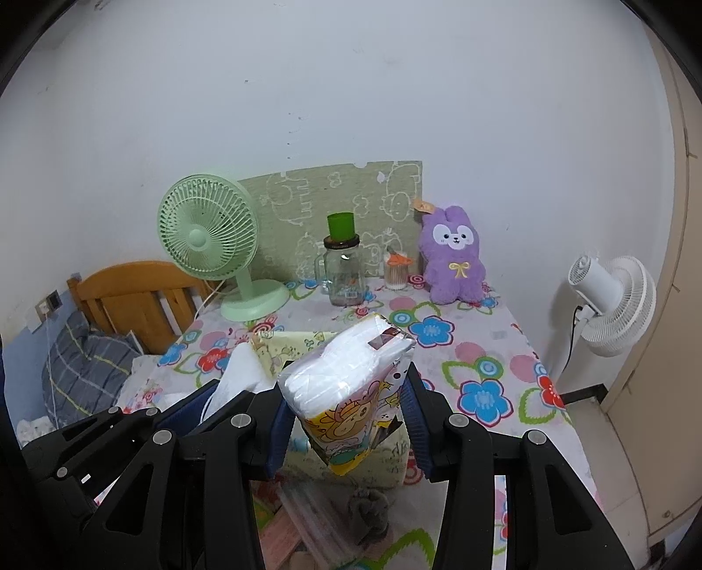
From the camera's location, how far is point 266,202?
2.009ft

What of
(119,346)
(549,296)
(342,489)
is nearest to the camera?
(342,489)

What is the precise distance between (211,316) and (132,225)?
478mm

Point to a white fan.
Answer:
[609,302]

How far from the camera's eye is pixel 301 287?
2.196 ft

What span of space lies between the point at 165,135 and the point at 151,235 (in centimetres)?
31.5

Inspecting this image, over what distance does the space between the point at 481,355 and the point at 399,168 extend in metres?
0.428

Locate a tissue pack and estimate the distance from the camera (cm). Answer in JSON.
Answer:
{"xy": [351, 386], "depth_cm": 8.5}

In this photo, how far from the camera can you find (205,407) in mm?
117

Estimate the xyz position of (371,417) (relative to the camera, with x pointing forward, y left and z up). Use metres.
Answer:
(0.106, -0.010, -0.049)

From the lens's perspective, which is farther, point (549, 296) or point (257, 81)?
point (549, 296)

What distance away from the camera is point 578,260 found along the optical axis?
511mm

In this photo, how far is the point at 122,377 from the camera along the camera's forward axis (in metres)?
0.656

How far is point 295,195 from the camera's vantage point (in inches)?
23.65

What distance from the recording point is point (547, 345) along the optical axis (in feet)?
2.455

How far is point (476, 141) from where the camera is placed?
492 mm

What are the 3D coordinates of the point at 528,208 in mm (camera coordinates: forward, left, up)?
(550, -460, 236)

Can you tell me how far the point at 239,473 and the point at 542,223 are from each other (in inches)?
30.81

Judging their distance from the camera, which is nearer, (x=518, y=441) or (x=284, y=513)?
(x=518, y=441)
